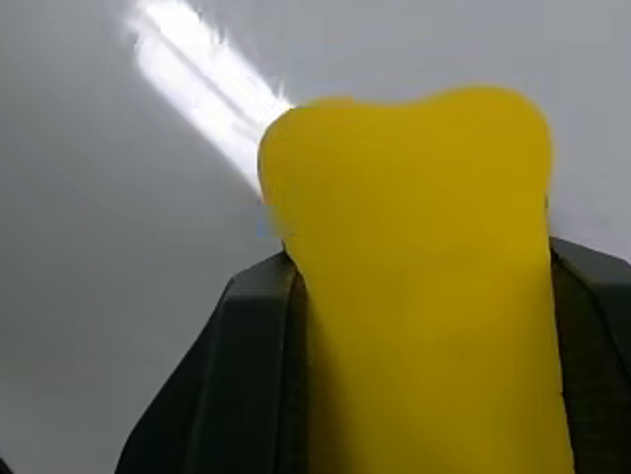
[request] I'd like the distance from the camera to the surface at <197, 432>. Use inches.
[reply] 2.6
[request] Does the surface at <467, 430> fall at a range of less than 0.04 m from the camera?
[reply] No.
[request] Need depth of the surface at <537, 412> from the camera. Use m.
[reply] 0.085
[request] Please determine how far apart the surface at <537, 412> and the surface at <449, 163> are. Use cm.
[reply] 3.0
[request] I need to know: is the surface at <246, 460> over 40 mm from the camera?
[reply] Yes.
